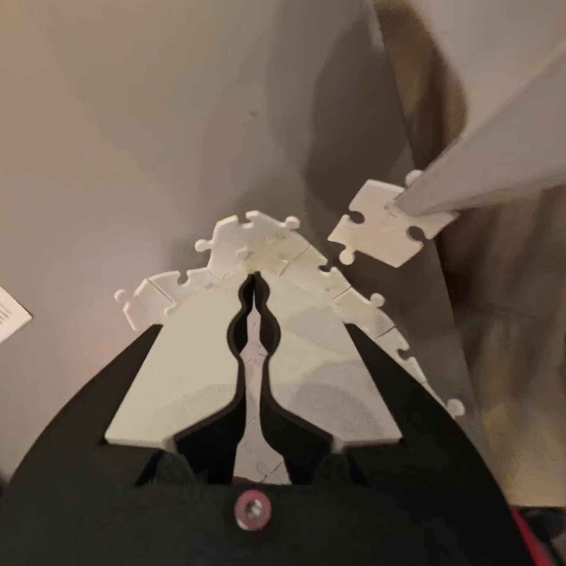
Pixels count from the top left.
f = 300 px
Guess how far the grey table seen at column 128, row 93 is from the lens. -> 11.6 centimetres
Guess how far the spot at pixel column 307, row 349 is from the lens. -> 8.6 centimetres
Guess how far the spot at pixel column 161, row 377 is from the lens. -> 7.3 centimetres
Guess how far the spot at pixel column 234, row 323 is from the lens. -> 9.4 centimetres
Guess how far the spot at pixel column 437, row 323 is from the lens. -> 16.3 centimetres
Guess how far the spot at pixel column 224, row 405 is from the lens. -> 6.7 centimetres
